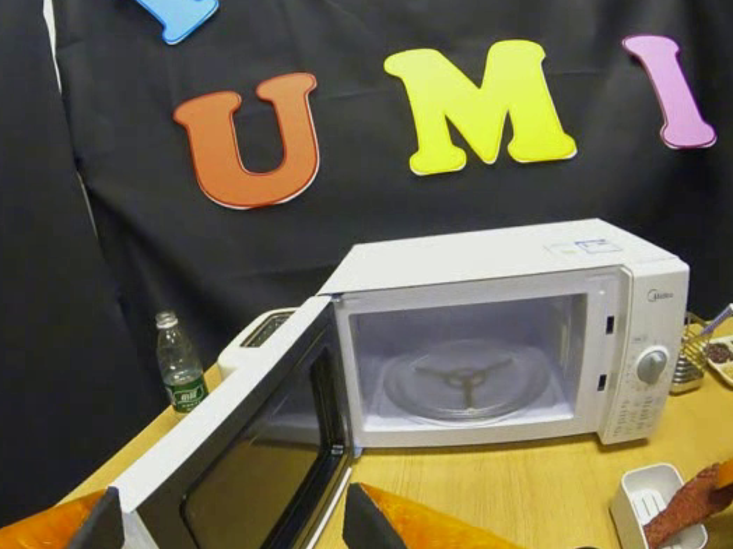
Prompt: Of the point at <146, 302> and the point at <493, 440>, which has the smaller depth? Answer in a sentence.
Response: That would be the point at <493, 440>.

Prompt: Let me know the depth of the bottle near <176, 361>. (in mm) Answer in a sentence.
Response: The camera is 532 mm from the bottle near <176, 361>.

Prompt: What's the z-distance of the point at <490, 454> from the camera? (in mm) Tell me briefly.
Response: Close to 471 mm.

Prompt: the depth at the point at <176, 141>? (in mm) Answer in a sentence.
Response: That's 818 mm.

